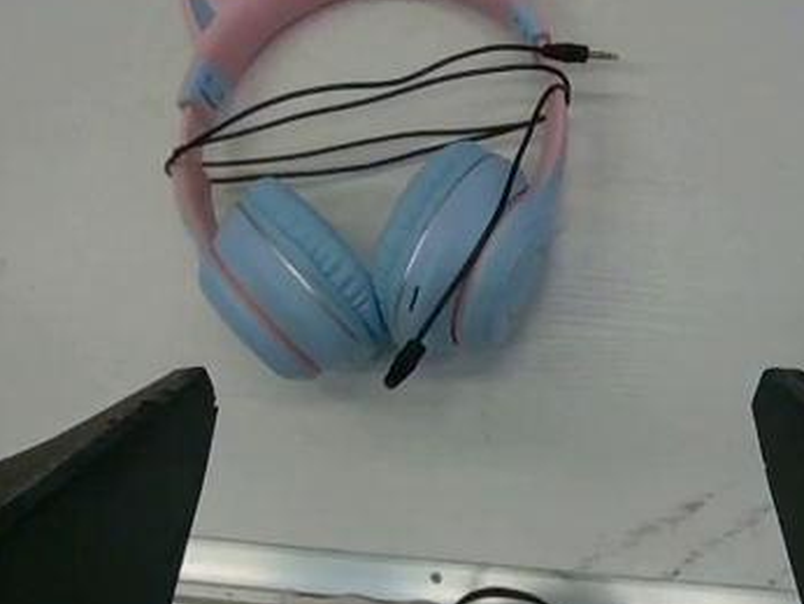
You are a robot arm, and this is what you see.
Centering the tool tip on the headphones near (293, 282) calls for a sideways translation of 7.1 centimeters to the left.
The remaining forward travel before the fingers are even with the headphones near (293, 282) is 13.5 centimeters.
